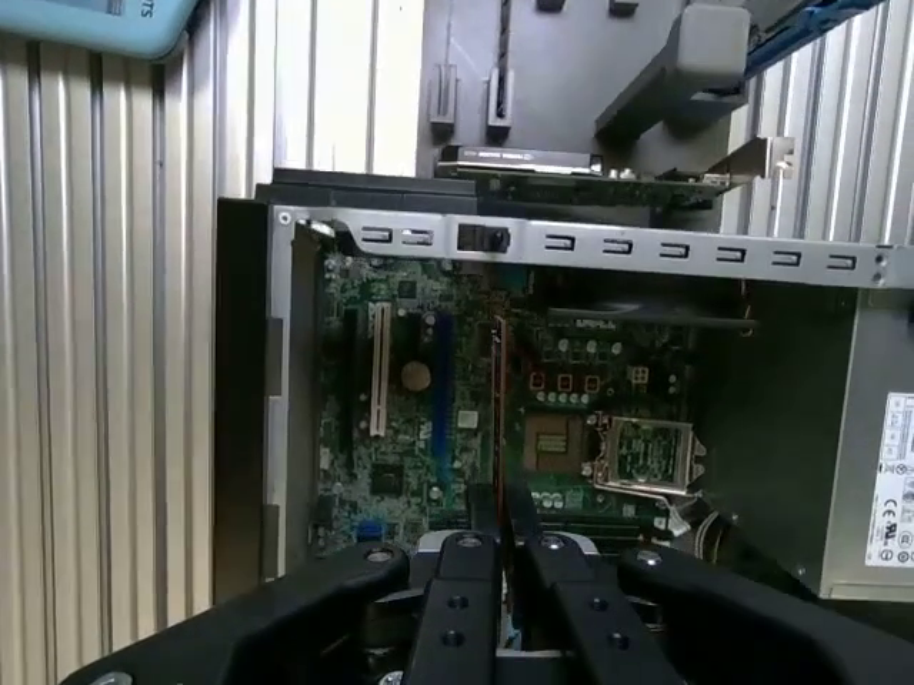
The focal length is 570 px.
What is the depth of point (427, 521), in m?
0.390
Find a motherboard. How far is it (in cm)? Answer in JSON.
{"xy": [461, 381], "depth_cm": 37.9}
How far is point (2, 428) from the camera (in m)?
0.389
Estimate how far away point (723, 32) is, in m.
0.232
